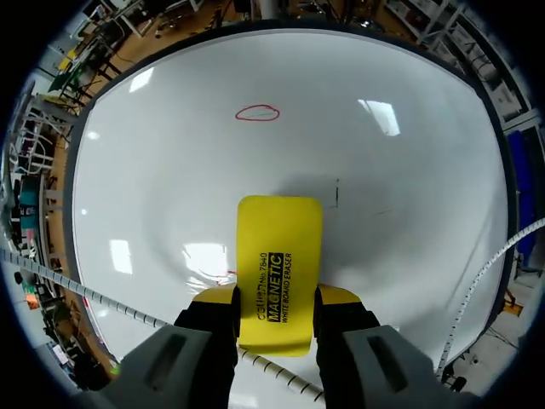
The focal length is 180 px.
Prompt: how far is it the yellow eraser near [280, 247] to the thin dark stroke near [336, 194]
Use m.
Response: about 0.081 metres

Prompt: depth from camera for the thin dark stroke near [336, 194]
Use m.
Response: about 0.146 metres

Prompt: What's the distance from my viewpoint to the whiteboard near [163, 179], in m?
Response: about 0.157 metres

Prompt: how far away is the yellow eraser near [280, 247] from the camera in this shot
Use m.
Response: about 0.090 metres

Prompt: For this image, determine the depth of point [387, 268]. Use m.
Response: about 0.140 metres

Prompt: Tell which is farther away: point [294, 327] or point [430, 210].
Response: point [430, 210]

Prompt: What's the range from the camera to point [278, 104], in m?
Response: about 0.152 metres

